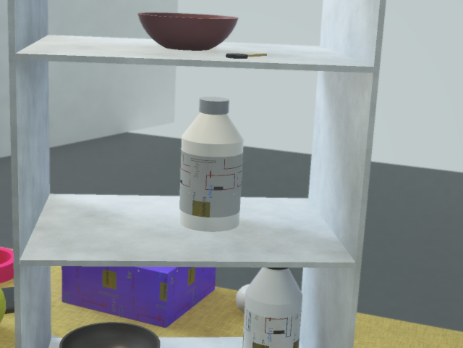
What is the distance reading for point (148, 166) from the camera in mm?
4741

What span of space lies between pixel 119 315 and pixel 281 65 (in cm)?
47.7

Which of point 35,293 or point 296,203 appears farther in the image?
point 296,203

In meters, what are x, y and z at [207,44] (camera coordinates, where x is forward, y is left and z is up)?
(0.717, 0.023, 0.122)

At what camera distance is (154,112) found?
19.710 feet

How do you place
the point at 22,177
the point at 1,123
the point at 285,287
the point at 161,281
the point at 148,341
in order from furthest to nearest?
the point at 1,123, the point at 161,281, the point at 148,341, the point at 285,287, the point at 22,177

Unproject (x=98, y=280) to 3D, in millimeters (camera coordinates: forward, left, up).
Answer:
(991, 173, -139)

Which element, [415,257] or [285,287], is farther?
[415,257]

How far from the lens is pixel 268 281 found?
31.16 inches

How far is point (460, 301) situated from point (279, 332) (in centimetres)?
227.9

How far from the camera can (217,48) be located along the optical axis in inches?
29.73

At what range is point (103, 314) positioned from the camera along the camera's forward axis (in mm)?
994

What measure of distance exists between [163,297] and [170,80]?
5.249 metres

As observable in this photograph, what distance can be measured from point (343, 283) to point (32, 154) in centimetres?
32.4

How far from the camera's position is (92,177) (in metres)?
4.402

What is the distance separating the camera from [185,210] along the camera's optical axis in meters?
0.770

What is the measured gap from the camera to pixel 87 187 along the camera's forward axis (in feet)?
13.784
